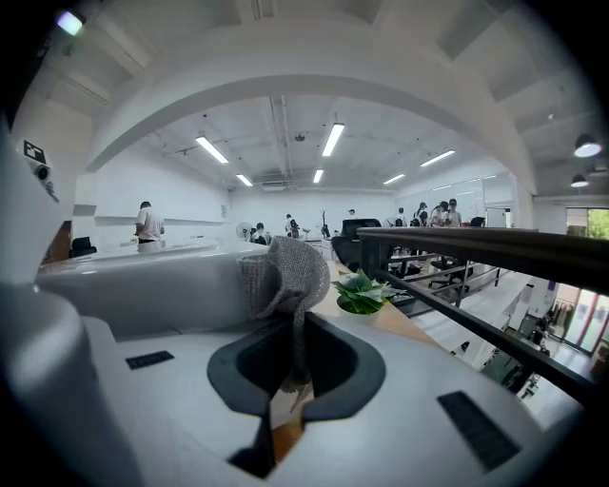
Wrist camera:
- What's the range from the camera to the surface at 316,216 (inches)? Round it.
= 212
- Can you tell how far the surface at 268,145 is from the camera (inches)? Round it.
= 131
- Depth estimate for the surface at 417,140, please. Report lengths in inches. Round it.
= 110
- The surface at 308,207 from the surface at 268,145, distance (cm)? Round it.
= 265
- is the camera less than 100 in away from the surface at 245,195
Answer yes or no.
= No.
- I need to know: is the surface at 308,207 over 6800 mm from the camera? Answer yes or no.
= No.
